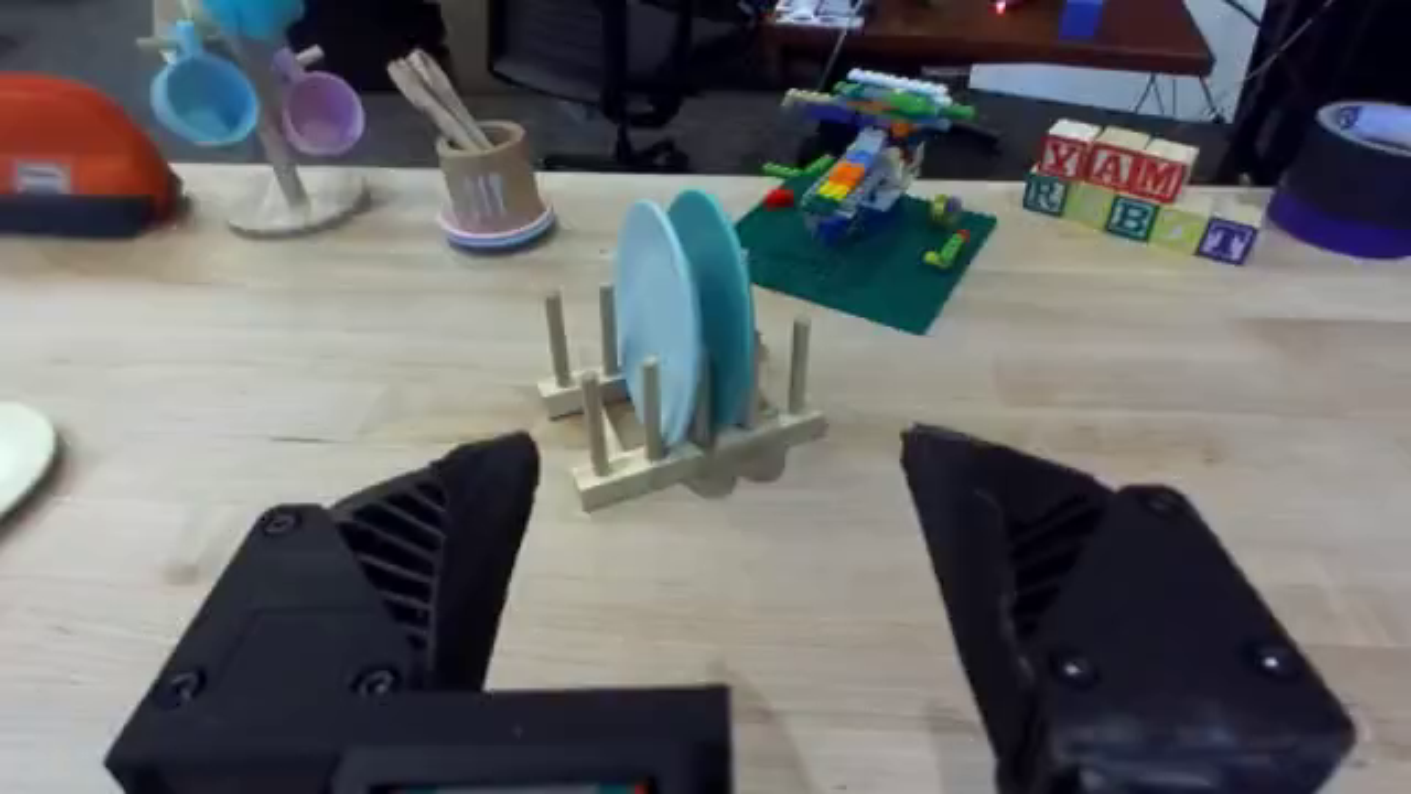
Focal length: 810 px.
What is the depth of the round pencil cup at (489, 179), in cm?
51.9
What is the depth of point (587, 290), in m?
0.516
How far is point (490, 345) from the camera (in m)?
0.471
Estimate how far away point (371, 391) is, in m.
0.440
